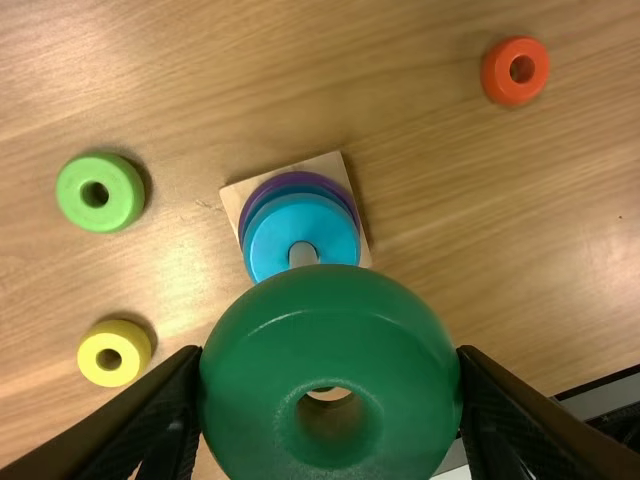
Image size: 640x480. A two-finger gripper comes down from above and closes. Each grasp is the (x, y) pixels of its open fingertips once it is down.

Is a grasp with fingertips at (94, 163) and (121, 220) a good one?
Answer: No

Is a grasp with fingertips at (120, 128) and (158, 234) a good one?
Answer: No

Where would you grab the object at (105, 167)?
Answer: [[85, 138], [129, 242]]

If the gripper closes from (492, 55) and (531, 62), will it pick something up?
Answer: No

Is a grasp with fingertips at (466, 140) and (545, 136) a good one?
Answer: No

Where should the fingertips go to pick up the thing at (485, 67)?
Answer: [[500, 24], [515, 119]]

